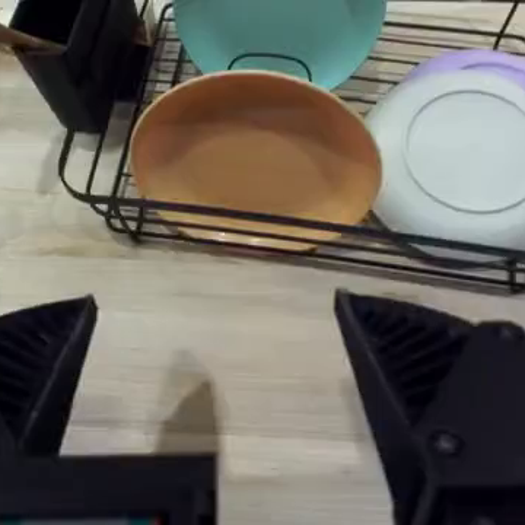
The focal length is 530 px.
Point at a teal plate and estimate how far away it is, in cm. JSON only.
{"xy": [277, 34], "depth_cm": 48.2}
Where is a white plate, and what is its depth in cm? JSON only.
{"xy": [480, 149], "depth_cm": 42.8}
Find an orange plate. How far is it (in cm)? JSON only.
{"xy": [254, 153], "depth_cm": 38.7}
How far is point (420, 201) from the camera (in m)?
0.421
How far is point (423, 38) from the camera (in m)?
0.557
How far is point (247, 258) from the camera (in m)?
0.455
